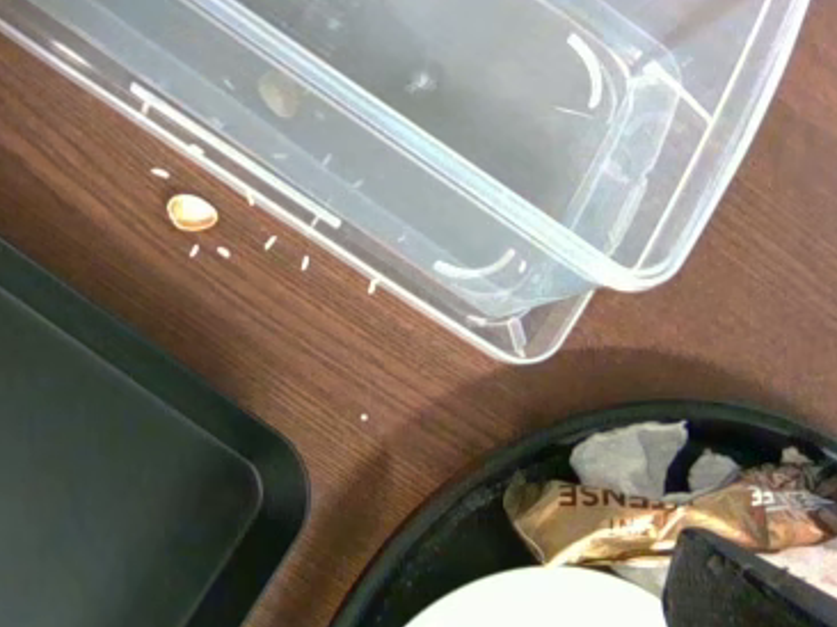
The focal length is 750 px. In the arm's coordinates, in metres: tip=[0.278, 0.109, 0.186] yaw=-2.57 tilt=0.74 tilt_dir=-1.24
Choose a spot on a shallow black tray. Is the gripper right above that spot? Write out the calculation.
Shallow black tray: pixel (456, 545)
Where the gripper would land: (200, 528)
Error right in the image ~ 0.103 m
Error up in the image ~ -0.007 m
Image right, in the arm's axes = (cos(yaw), sin(yaw)) = (cos(-2.57), sin(-2.57)) = (-0.841, -0.541)
Image up, in the arm's axes = (-sin(yaw), cos(yaw)) = (0.541, -0.841)
Move = error right * image right + error up * image up = 0.103 * (-0.841, -0.541) + (-0.007) * (0.541, -0.841) = (-0.090, -0.050) m
New position = tip + move = (0.278, 0.109) + (-0.090, -0.050) = (0.188, 0.059) m
Length of the move = sqrt((-0.090)**2 + (-0.050)**2) = 0.103 m
Lined up (within 0.02 m)? 0.103 >= 0.02, so no
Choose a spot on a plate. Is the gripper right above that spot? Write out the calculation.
Plate: pixel (531, 609)
Where the gripper would land: (200, 528)
Error right in the image ~ 0.127 m
Error up in the image ~ -0.030 m
Image right, in the arm's axes = (cos(yaw), sin(yaw)) = (cos(-2.57), sin(-2.57)) = (-0.841, -0.541)
Image up, in the arm's axes = (-sin(yaw), cos(yaw)) = (0.541, -0.841)
Move = error right * image right + error up * image up = 0.127 * (-0.841, -0.541) + (-0.030) * (0.541, -0.841) = (-0.123, -0.043) m
New position = tip + move = (0.278, 0.109) + (-0.123, -0.043) = (0.155, 0.066) m
Length of the move = sqrt((-0.123)**2 + (-0.043)**2) = 0.130 m
Lined up (within 0.02 m)? 0.130 >= 0.02, so no
